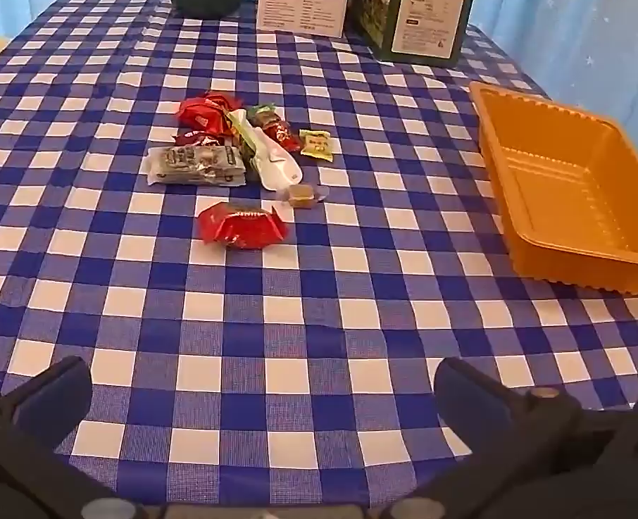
> What's the depth of point 63,471 in this frame?
[A] 2.7 centimeters [B] 1.7 centimeters [C] 4.2 centimeters [D] 6.5 centimeters
D
> distance camera point 614,200
[A] 53.9 centimeters [B] 29.8 centimeters [C] 97.6 centimeters
A
> please estimate depth for point 557,305
[A] 42.0 centimeters [B] 20.1 centimeters [C] 87.8 centimeters [D] 9.6 centimeters
A
> What depth does the camera see point 576,80 at?
[A] 15.0 centimeters [B] 28.4 centimeters [C] 53.6 centimeters [D] 101.2 centimeters
D
> Point 609,25 or point 491,237, farther from camera?
[A] point 491,237 [B] point 609,25
B
> How much distance lies between point 63,471 and point 609,25, point to point?
[A] 79.3 centimeters [B] 53.3 centimeters [C] 35.8 centimeters [D] 118.0 centimeters
D
> Need depth of point 286,391 from the camera.
[A] 123.2 centimeters [B] 32.6 centimeters [C] 63.4 centimeters
B
